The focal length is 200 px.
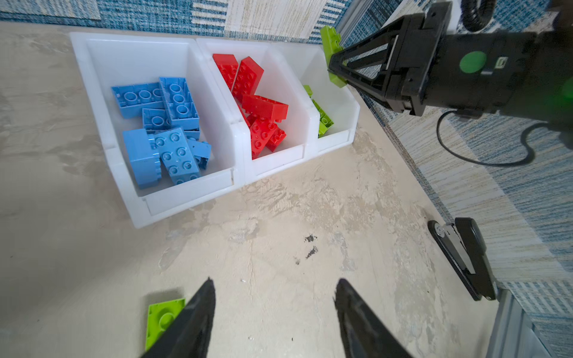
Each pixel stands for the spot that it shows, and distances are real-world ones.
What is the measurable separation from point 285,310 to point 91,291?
0.196 metres

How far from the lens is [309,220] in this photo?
0.310 metres

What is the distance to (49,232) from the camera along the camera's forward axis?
0.609 feet

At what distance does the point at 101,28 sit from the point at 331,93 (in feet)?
1.316

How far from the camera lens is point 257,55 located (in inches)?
12.33

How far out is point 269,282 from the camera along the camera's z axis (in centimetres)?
24.8

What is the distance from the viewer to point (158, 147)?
0.705 ft

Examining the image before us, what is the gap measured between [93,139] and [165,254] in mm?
152

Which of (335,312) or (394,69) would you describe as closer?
(394,69)

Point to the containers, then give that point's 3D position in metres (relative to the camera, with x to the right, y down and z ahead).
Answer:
[186, 198], at (-0.094, 0.026, 0.212)

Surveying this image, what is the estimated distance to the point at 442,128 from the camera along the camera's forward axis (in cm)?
47.4

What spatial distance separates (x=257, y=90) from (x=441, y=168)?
480mm

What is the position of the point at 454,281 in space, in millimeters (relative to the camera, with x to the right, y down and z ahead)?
(350, 199, 390)

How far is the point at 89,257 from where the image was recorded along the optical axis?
0.190m

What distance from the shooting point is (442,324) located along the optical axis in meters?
0.333

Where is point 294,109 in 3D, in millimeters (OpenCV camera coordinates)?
(29, -90, 306)

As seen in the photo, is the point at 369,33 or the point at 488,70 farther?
the point at 369,33

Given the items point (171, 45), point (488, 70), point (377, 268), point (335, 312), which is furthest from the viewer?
point (377, 268)
